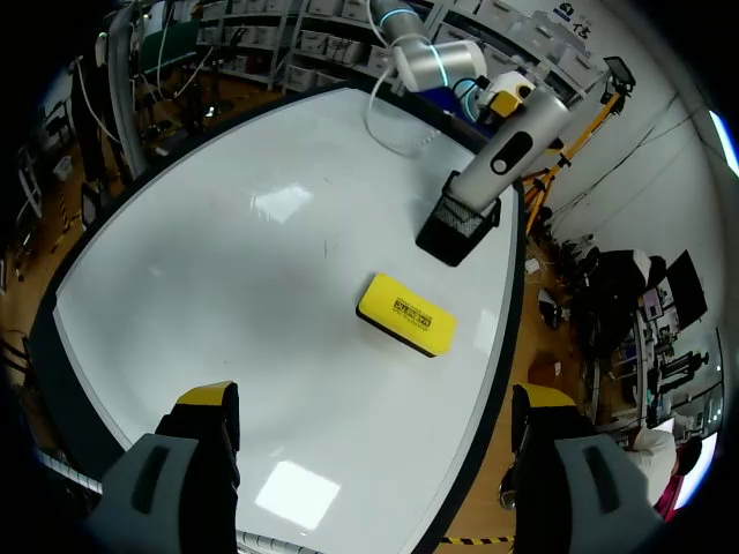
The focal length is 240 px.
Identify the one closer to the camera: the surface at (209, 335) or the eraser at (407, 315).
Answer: Should be the surface at (209, 335).
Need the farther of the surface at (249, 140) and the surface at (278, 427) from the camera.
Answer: The surface at (249, 140) is farther.
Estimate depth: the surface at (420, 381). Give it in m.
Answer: Maybe 0.252 meters.
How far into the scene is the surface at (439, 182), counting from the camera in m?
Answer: It's about 0.435 meters away.
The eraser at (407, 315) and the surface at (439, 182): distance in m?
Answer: roughly 0.299 meters
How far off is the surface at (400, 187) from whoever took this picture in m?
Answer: Looks like 0.386 meters.
